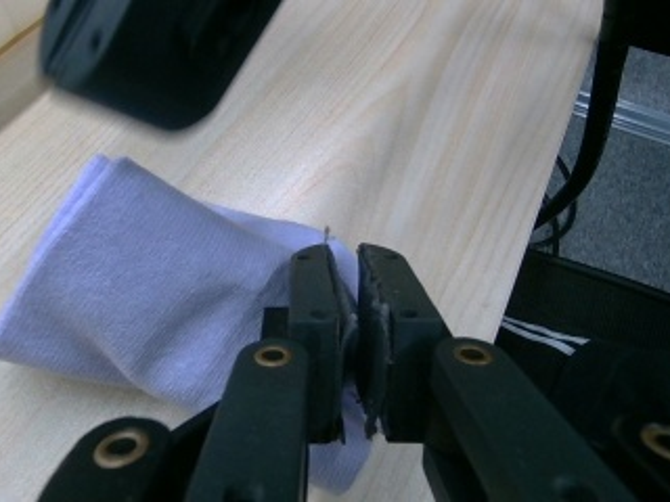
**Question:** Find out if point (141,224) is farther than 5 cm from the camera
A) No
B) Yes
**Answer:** B) Yes

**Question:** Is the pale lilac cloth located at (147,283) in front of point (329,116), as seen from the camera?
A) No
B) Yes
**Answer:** B) Yes

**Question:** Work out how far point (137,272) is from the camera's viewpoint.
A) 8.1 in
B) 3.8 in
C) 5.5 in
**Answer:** B) 3.8 in

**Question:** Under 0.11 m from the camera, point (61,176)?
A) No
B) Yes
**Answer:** A) No

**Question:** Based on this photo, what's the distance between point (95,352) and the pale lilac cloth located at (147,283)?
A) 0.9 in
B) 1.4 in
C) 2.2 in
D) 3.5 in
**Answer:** A) 0.9 in

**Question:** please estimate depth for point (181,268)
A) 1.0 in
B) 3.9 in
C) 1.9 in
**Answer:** B) 3.9 in

